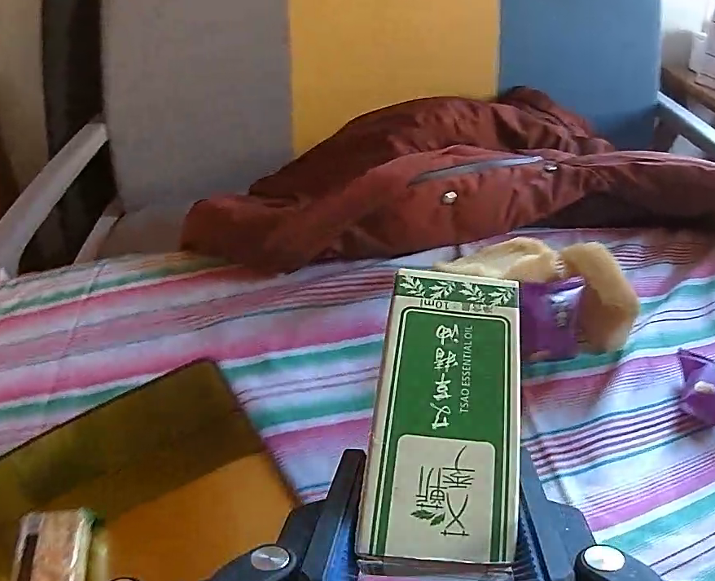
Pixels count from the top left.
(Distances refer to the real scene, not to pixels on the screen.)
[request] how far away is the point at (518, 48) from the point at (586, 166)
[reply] approx. 20.1 in
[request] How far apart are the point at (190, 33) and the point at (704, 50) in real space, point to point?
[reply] approx. 44.9 in
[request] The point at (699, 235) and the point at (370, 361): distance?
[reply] approx. 15.2 in
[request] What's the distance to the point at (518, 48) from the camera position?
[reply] approx. 32.0 in
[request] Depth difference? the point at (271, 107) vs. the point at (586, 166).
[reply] approx. 16.7 in
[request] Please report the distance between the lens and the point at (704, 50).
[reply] approx. 35.3 in
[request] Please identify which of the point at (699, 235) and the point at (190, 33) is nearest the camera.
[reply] the point at (699, 235)
